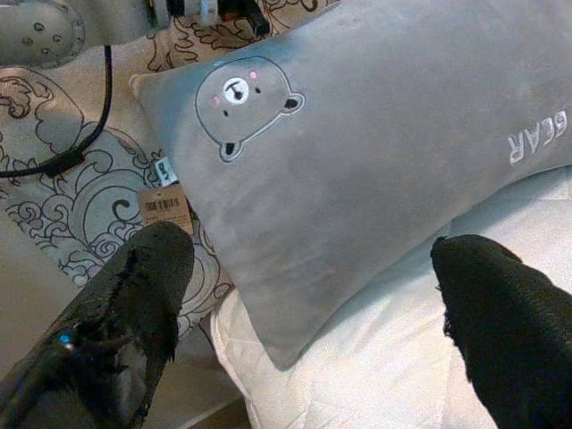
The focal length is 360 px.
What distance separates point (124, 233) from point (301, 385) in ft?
0.659

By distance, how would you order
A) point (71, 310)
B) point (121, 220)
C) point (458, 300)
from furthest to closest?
point (121, 220) → point (458, 300) → point (71, 310)

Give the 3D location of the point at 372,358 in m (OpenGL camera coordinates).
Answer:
(0.063, -0.104, -0.261)

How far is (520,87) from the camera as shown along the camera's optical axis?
0.277 meters

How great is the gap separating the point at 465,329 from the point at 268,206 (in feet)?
0.618

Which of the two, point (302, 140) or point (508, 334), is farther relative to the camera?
point (302, 140)

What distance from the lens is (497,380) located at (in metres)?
0.073

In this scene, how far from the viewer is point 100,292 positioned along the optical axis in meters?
0.066

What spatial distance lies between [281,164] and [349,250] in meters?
0.081

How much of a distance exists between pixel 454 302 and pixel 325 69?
22.3 centimetres

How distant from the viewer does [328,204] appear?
0.858 ft

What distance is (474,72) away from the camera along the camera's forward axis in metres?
0.272

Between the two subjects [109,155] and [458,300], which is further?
[109,155]

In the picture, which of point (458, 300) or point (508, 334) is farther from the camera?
point (458, 300)

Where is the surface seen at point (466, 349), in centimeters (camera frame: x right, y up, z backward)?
(4.3, -3.2, -8.6)

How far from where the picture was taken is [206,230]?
29.8 cm

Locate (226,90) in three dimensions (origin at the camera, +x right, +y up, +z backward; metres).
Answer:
(-0.045, 0.095, -0.284)

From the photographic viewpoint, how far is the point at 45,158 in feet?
1.015

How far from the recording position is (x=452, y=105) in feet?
0.881

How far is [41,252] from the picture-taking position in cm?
32.9

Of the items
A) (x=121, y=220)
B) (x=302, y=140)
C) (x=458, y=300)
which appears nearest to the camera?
(x=458, y=300)

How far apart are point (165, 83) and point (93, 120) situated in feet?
0.233

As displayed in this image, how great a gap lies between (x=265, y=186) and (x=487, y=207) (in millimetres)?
211
